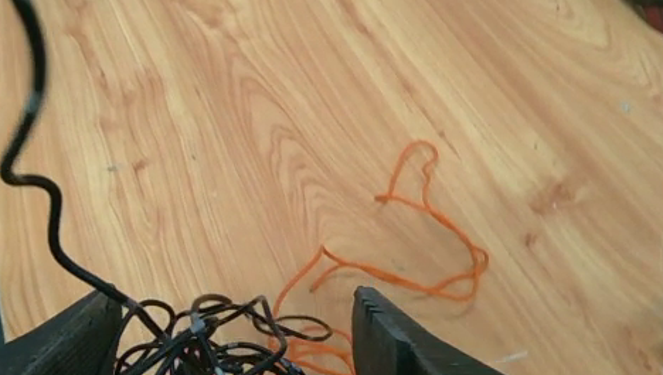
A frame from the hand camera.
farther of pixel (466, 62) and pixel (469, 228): pixel (466, 62)
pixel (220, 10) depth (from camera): 402 mm
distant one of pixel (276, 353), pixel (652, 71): pixel (652, 71)
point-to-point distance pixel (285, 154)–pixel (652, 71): 226 mm
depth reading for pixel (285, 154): 339 mm
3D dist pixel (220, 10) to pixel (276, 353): 242 mm
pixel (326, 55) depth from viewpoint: 383 mm
